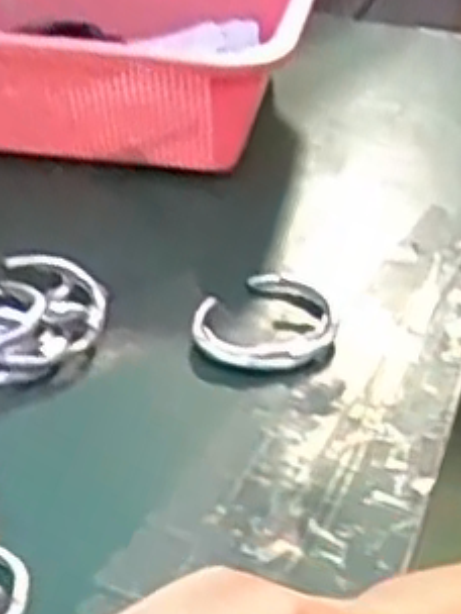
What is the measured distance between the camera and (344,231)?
592 mm

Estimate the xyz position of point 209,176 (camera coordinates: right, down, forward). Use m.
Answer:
(-0.011, -0.070, 0.632)

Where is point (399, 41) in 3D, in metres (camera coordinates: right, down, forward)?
(0.114, -0.176, 0.783)

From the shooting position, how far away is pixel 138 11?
771 mm

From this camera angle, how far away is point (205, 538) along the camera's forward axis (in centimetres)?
41.4

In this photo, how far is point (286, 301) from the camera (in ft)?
1.762

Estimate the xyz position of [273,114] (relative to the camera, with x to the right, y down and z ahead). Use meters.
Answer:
(0.026, -0.111, 0.676)

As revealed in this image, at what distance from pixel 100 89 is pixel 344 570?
298 millimetres

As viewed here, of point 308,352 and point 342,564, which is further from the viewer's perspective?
point 308,352

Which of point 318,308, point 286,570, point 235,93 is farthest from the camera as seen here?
point 235,93

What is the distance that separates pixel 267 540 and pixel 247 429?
0.224ft

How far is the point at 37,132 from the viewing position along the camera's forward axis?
62.3 cm

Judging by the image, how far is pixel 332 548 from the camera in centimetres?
41.1

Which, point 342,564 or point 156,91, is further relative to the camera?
point 156,91

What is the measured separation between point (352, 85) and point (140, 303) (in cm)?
26.9

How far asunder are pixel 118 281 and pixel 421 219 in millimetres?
166

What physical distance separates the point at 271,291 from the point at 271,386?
71 mm

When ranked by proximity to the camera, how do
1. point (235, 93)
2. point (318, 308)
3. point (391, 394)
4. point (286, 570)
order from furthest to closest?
point (235, 93) → point (318, 308) → point (391, 394) → point (286, 570)

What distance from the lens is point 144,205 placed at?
60.6 cm

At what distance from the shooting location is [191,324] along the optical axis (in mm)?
517

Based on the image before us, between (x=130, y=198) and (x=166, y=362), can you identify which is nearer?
(x=166, y=362)

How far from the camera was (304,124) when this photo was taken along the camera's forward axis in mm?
695

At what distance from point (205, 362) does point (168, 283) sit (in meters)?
0.070
